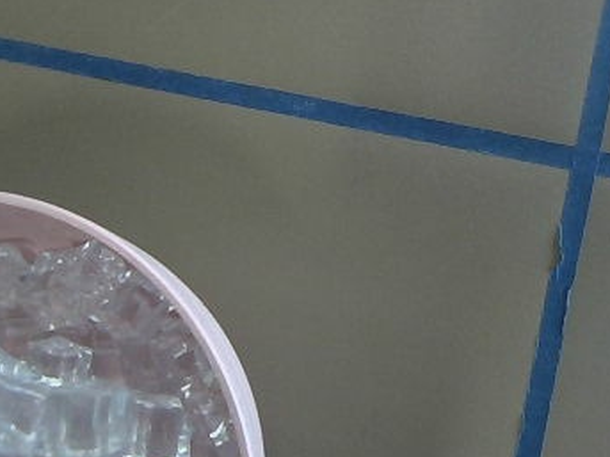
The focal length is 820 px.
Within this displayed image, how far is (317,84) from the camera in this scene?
35.4cm

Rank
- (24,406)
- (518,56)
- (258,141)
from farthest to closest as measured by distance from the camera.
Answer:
(258,141), (518,56), (24,406)

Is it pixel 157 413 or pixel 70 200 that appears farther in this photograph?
pixel 70 200

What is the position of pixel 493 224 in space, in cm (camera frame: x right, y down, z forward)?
(7.8, -0.1, 33.6)

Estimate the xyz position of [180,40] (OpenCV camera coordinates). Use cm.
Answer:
(-5.5, -8.4, 36.8)

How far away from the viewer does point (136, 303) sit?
0.325 meters

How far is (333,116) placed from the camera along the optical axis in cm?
35.2

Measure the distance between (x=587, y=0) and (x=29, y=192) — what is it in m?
0.258

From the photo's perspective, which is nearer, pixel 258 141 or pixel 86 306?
pixel 86 306

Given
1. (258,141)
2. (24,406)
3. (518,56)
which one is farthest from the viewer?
(258,141)

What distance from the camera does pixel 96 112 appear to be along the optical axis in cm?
37.6

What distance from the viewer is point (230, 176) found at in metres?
0.362

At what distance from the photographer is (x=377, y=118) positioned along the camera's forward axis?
34.8cm

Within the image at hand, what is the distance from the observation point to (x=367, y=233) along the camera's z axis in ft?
1.142

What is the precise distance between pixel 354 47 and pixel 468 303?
0.119 meters

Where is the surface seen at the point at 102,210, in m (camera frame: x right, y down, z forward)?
(-0.089, -0.008, 0.375)

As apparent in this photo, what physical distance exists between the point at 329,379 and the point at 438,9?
0.536ft

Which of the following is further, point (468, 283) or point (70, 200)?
point (70, 200)

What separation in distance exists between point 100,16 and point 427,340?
0.671ft

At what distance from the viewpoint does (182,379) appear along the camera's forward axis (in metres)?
0.317

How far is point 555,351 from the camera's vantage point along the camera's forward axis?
330mm

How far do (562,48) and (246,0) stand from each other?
140 millimetres

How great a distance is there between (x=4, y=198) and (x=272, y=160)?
0.386 feet
